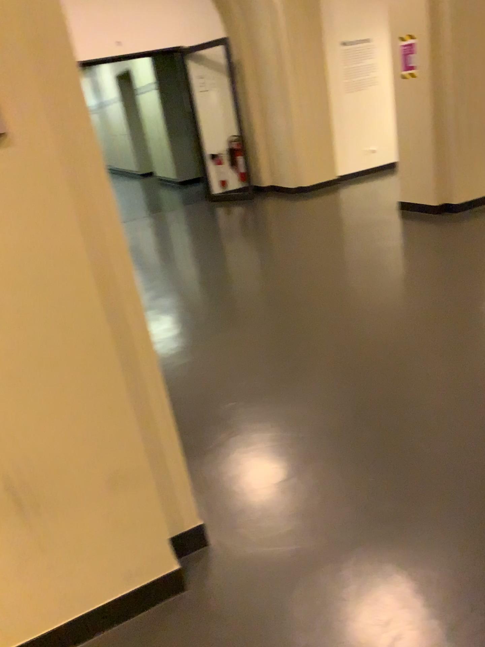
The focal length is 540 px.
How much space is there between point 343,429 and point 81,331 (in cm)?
140

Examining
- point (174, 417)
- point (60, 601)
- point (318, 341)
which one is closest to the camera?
point (60, 601)

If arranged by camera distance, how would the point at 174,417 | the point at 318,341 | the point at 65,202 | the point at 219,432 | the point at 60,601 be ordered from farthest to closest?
1. the point at 318,341
2. the point at 174,417
3. the point at 219,432
4. the point at 60,601
5. the point at 65,202

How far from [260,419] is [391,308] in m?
1.40

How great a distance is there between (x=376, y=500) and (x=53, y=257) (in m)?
1.38

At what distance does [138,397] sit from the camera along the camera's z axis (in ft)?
5.28

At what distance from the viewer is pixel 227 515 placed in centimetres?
198

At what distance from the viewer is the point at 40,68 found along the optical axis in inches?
47.3

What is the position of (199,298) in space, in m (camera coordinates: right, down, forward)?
(-0.33, -0.15, 4.30)

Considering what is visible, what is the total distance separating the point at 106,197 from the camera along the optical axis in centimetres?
144

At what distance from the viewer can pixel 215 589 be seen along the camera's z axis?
168cm

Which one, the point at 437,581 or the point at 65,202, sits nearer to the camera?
the point at 65,202

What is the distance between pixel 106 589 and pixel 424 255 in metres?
3.60

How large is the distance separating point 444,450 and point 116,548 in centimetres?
129

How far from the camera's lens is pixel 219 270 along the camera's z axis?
489cm

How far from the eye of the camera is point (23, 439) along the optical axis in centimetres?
136

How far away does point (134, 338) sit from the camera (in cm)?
155

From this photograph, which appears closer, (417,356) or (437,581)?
(437,581)

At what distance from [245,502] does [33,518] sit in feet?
2.76

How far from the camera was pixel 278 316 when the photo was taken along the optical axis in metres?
3.70

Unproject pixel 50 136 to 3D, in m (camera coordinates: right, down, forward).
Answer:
(-0.43, -0.40, 1.21)

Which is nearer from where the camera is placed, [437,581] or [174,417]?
[437,581]

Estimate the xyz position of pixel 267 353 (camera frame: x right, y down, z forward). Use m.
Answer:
(0.16, 0.22, 3.19)
